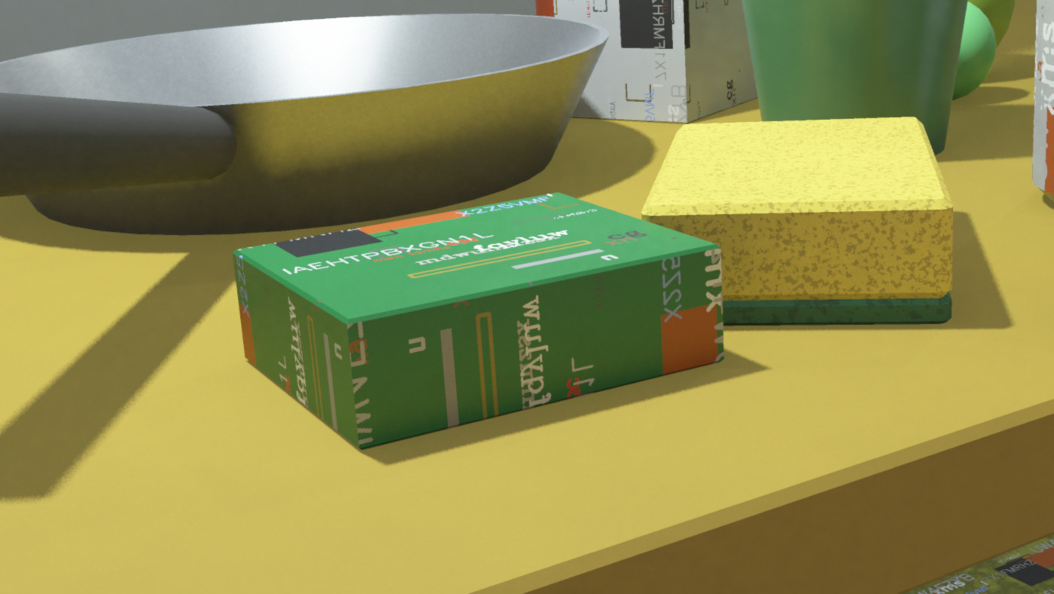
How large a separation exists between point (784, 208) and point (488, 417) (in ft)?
0.298

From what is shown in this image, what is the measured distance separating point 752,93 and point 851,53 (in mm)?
160

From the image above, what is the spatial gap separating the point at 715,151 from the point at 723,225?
0.065 metres

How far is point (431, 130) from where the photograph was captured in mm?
488

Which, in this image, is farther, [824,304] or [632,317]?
[824,304]

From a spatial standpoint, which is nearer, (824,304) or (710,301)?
(710,301)

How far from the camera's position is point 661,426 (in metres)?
0.311

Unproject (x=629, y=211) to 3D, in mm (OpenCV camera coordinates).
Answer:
(33, -27, 492)

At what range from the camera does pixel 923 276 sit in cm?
35.9

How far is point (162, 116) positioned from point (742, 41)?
1.067 ft

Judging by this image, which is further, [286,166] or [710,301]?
[286,166]

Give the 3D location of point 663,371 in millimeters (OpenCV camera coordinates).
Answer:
(30, 16, 338)

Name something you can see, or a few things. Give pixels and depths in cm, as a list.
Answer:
- pan (290,138): 47.2 cm

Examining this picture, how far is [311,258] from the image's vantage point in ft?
1.145

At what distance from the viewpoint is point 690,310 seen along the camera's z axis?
33.8cm

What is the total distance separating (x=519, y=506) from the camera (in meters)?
0.277

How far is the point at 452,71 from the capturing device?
26.16 inches

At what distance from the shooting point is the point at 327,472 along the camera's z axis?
299 millimetres
